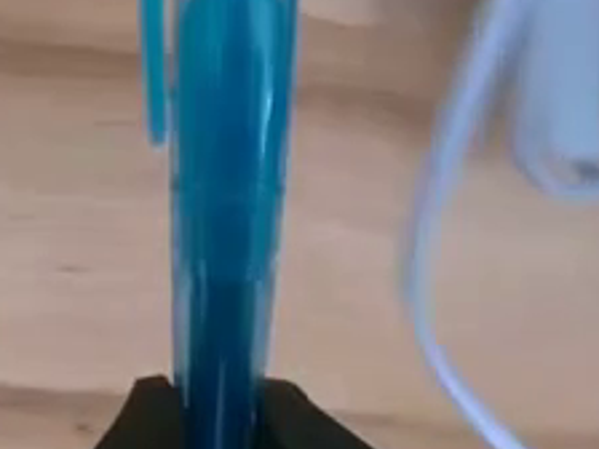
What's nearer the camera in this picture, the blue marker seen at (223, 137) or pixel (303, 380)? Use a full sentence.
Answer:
Between the blue marker seen at (223, 137) and pixel (303, 380), the one closer to the camera is the blue marker seen at (223, 137).
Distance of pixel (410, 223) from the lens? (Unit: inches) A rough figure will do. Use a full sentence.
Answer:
Pixel (410, 223) is at a depth of 9 inches.
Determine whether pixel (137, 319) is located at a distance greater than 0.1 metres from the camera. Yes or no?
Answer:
yes
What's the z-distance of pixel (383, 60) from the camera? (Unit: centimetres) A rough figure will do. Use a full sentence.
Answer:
From where the picture was taken, pixel (383, 60) is about 20 centimetres away.
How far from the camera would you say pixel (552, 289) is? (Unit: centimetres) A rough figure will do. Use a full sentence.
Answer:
The estimated depth of pixel (552, 289) from the camera is 23 centimetres.
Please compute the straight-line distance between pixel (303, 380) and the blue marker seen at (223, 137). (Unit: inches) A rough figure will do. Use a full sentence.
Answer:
The real-world distance between pixel (303, 380) and the blue marker seen at (223, 137) is approximately 5 inches.
